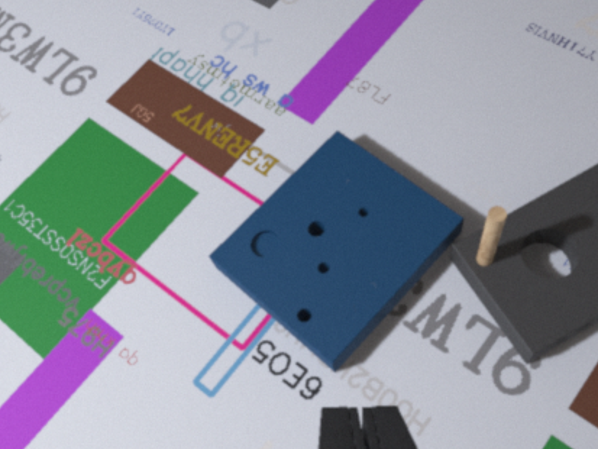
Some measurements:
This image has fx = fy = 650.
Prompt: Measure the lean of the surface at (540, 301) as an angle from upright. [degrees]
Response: 90 degrees

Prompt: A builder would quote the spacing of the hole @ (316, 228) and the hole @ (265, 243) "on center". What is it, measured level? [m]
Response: 0.03 meters

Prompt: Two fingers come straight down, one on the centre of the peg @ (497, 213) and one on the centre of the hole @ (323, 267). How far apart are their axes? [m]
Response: 0.09 meters

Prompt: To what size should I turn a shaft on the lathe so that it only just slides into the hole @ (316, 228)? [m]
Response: 0.01 meters

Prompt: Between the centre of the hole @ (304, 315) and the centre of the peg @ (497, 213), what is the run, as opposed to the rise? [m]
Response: 0.10 meters

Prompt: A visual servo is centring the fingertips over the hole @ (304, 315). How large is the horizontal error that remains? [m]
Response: 0.10 meters

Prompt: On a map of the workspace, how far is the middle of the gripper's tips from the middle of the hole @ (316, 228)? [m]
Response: 0.15 meters

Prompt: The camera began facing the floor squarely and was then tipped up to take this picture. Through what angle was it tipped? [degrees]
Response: 28 degrees

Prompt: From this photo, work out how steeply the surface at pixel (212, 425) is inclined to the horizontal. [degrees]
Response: 0 degrees

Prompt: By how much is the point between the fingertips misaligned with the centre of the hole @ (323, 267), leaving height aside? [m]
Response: 0.13 meters

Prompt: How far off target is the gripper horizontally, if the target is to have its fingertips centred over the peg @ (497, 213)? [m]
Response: 0.14 meters

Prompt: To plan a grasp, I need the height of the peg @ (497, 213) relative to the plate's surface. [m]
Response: 0.05 meters

